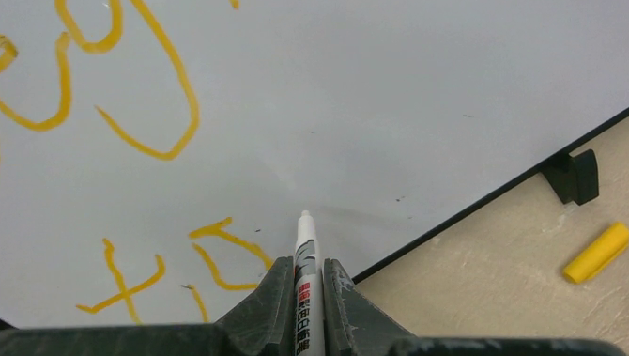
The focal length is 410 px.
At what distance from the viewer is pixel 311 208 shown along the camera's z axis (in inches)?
8.22

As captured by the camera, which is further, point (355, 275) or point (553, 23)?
point (355, 275)

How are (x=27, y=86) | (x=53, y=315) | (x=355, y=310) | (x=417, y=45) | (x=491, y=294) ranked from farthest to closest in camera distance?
1. (x=491, y=294)
2. (x=53, y=315)
3. (x=417, y=45)
4. (x=27, y=86)
5. (x=355, y=310)

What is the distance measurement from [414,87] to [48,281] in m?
0.196

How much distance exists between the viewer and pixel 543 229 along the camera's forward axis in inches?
9.54

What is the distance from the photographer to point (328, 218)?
21.4 cm

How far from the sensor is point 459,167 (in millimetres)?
219

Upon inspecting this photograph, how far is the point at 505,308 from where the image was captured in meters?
0.238

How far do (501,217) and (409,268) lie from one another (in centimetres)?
6.4

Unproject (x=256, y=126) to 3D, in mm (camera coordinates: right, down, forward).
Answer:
(-25, -22, 181)

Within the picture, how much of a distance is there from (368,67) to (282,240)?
9.7 cm

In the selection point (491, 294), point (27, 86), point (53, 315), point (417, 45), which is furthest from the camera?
point (491, 294)

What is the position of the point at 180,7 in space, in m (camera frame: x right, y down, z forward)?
(-0.049, -0.062, 0.152)

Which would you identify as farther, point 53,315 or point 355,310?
point 53,315

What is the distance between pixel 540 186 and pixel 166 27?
0.223m

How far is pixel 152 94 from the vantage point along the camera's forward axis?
16.3cm

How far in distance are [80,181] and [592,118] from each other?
26.3cm

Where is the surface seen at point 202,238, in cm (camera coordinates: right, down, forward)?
(-5.6, 3.0, 20.1)

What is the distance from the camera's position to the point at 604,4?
0.195 m

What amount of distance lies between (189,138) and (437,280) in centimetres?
16.8

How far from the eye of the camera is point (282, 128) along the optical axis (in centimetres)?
18.4

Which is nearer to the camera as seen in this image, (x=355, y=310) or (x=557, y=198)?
(x=355, y=310)

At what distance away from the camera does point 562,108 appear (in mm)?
218
